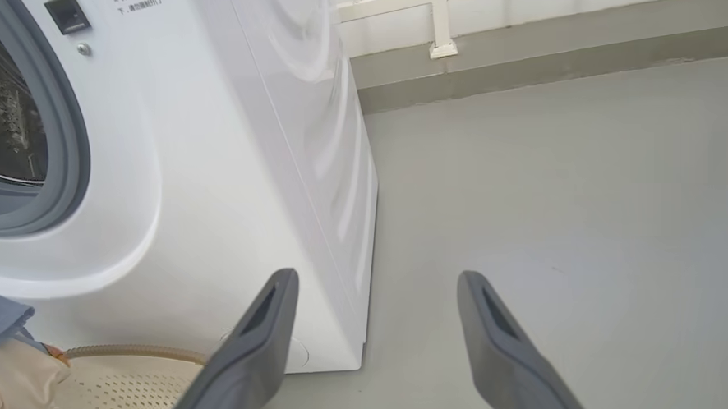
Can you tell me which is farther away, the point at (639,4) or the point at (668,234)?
point at (639,4)
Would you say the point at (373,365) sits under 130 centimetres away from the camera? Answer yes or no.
Yes.
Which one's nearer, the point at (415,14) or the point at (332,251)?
point at (332,251)
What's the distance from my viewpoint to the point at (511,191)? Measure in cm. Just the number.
71.6
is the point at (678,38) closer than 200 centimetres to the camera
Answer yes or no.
Yes.
